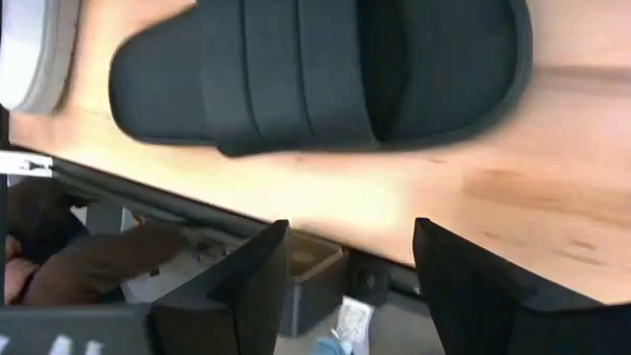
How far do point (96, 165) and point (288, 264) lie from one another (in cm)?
26.9

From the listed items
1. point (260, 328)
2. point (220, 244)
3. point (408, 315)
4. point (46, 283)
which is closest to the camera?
point (260, 328)

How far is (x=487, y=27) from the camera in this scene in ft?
0.394

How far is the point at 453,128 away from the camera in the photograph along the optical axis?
12.8cm

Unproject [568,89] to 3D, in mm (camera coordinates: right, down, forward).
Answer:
(95, -33, 123)

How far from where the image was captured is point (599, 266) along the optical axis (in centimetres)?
12.1

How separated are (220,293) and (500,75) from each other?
116mm

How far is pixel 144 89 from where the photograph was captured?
202 millimetres

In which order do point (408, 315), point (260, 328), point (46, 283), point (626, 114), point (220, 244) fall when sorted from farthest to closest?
point (46, 283)
point (220, 244)
point (408, 315)
point (626, 114)
point (260, 328)

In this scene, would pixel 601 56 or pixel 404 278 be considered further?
pixel 404 278

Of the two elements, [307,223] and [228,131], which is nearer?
[228,131]

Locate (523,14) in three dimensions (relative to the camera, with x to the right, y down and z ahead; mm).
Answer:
(72, -56, 113)

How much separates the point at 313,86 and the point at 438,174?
69 mm

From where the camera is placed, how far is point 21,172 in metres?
0.340

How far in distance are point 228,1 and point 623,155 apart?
0.512 feet

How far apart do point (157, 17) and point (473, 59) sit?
0.735 feet

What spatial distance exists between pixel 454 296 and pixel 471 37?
0.311 feet

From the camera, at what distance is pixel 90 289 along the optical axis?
937 millimetres

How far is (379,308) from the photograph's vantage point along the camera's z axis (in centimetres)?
16.3

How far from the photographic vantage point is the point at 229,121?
13.5 centimetres

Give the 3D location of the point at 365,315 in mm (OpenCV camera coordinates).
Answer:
(25, 68, 166)

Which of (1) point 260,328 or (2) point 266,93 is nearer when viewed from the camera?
(1) point 260,328

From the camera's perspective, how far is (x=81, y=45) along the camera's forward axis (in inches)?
11.85
